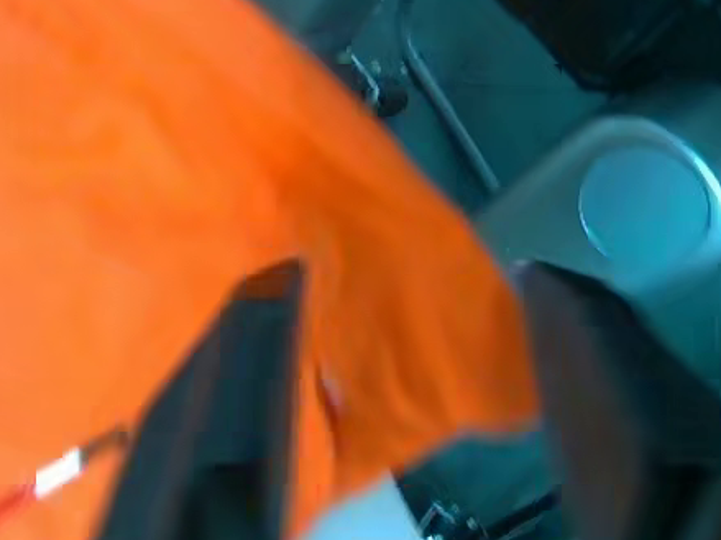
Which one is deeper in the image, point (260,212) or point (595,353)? My answer is point (260,212).
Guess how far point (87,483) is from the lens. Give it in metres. Around 0.160 meters.
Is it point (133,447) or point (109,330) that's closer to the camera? Point (133,447) is closer.
